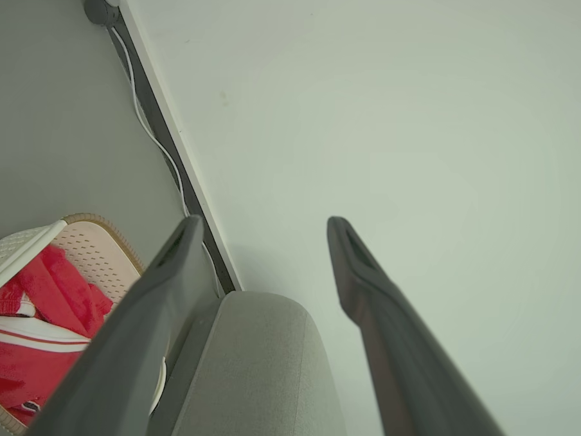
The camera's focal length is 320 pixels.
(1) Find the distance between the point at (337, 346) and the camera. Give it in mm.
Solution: 1003
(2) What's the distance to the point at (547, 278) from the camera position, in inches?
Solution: 28
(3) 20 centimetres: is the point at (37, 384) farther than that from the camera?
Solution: yes
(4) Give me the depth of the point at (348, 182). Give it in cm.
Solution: 65
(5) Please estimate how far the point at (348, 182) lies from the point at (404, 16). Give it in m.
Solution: 0.29
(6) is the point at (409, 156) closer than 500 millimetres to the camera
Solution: no
